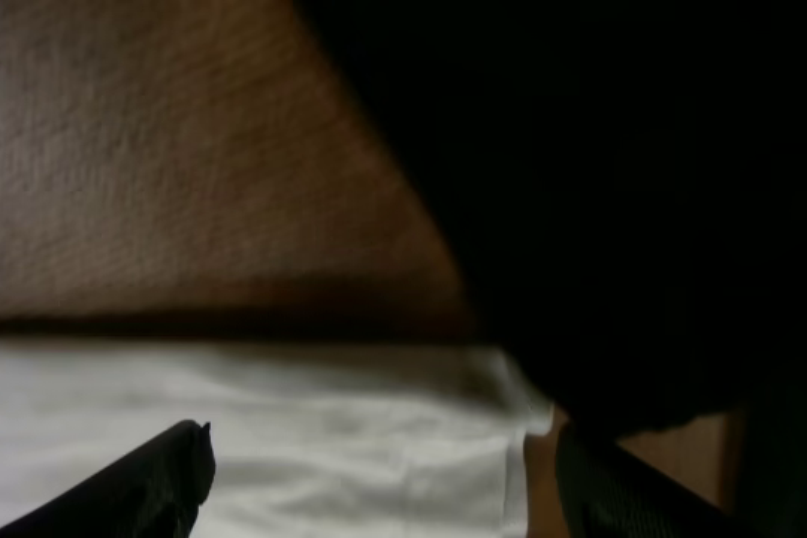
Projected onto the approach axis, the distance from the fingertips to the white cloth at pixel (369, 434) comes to 2.9 cm.
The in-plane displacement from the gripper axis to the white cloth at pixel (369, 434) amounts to 0.4 cm to the left and 2.5 cm down.
